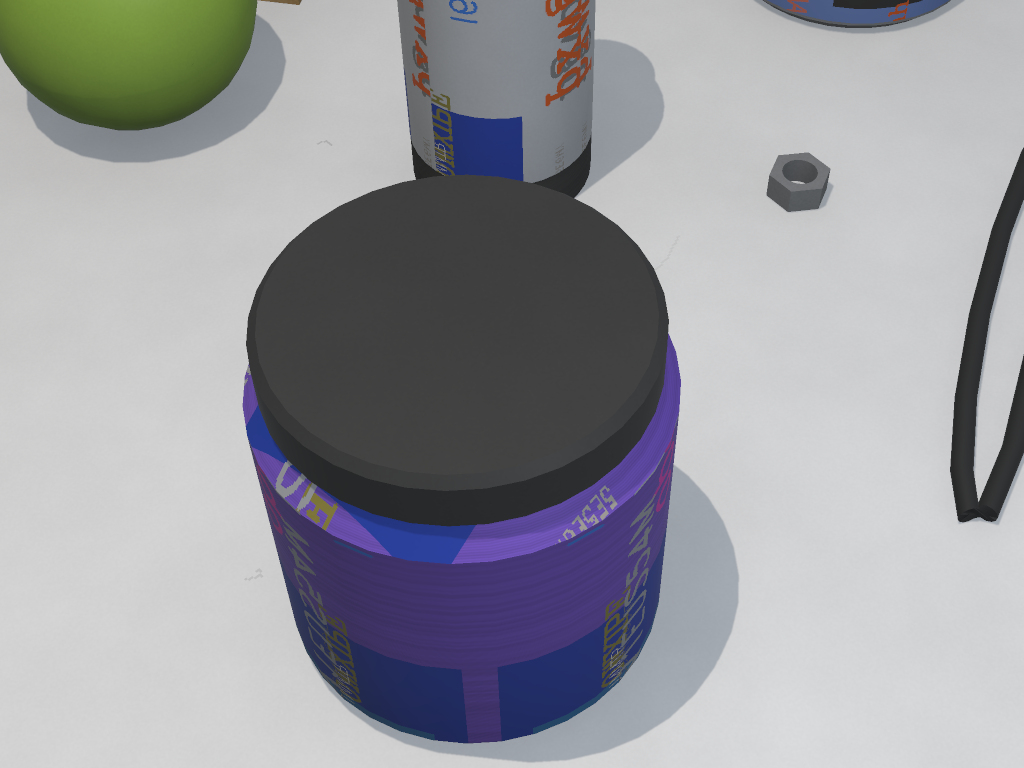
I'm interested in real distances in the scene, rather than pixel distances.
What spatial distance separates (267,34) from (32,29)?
98mm

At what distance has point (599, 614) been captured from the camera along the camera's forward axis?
0.30 metres

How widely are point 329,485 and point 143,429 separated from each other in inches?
5.45

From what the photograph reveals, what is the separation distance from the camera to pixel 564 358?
275mm

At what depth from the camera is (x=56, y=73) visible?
42.6 centimetres

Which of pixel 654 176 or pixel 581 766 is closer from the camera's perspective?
pixel 581 766

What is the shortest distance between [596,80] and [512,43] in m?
0.10

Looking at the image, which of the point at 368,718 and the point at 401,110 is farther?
the point at 401,110

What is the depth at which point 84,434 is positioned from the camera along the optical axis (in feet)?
1.28

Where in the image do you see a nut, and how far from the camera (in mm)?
(799, 172), 445 mm

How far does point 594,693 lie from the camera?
32.8 cm

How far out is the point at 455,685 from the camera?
0.31m

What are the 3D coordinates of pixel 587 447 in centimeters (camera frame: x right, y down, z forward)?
(1.3, 1.1, 26.3)

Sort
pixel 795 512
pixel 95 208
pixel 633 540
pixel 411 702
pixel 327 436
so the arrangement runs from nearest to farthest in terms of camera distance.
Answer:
pixel 327 436
pixel 633 540
pixel 411 702
pixel 795 512
pixel 95 208

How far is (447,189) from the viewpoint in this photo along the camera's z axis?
0.999 ft

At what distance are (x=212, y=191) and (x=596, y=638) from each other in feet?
0.69

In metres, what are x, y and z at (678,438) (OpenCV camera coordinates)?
(0.044, 0.014, 0.387)

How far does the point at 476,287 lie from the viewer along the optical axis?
287 millimetres
